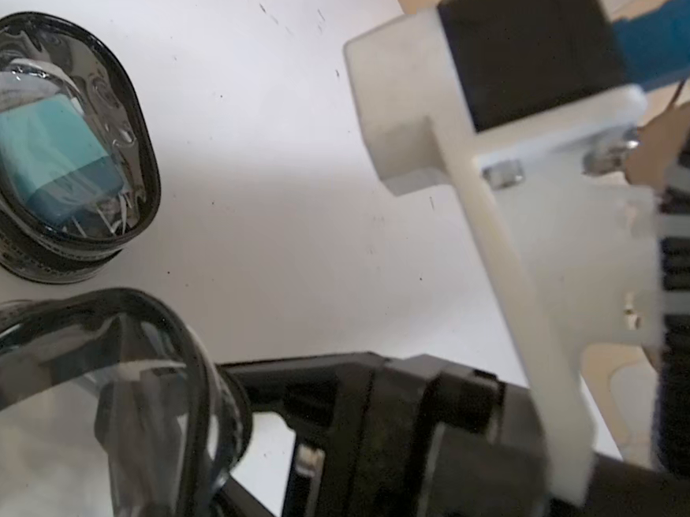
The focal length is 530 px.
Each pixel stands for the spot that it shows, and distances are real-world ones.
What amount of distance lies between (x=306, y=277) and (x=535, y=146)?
0.728 feet

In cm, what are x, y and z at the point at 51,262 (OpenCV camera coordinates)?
(-10.8, 0.2, 17.5)

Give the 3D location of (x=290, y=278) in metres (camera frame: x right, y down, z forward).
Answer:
(-0.034, 0.011, 0.318)

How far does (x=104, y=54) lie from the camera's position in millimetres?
211

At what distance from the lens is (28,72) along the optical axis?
182 mm

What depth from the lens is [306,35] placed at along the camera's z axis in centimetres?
46.2

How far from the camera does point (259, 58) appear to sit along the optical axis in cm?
38.5

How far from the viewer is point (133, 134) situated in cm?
21.2

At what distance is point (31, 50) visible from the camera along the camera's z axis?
0.606ft

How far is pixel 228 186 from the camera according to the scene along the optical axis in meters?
0.303

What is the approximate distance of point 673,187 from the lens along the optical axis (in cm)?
11.1

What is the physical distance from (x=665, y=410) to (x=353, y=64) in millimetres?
90

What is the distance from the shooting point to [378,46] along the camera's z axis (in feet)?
0.420

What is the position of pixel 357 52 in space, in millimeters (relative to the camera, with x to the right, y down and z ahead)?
(2, -45, 129)
